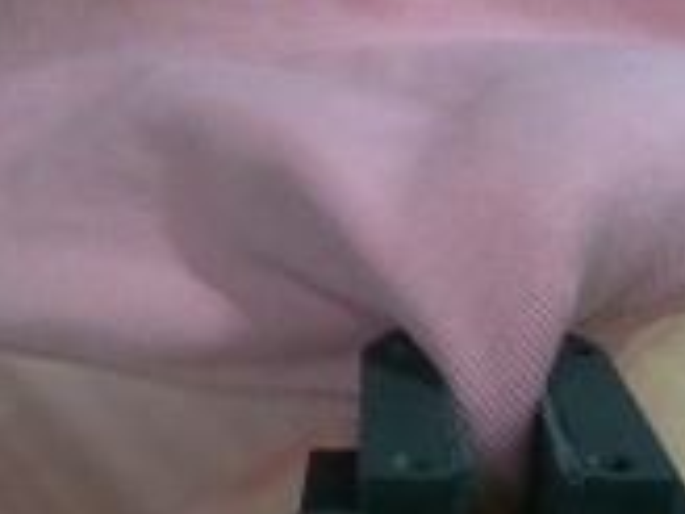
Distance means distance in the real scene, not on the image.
Determine the distance from pixel (432, 361) to pixel (457, 378). No need to be exact.

4 mm.

Compute the depth of pixel (574, 478) in camera coordinates. No need to be exact.

73 mm.

Is pixel (432, 361) more than 51 mm from where the picture was taken?

Yes.

How far is pixel (503, 290) from me, looking through this camera? No need to be exact.

89 mm.

From this vantage point, how far off is pixel (457, 378)? No need to be exact.

88 mm.

Estimate how far pixel (503, 290) lies from pixel (352, 236) in the physical scene. No need to be exact.

16 mm.

Has pixel (352, 236) got more than 46 mm of space between it and the camera?

Yes.

What is the Euclidean distance between pixel (574, 478) and pixel (641, 211)? No need to be exact.

33 mm.

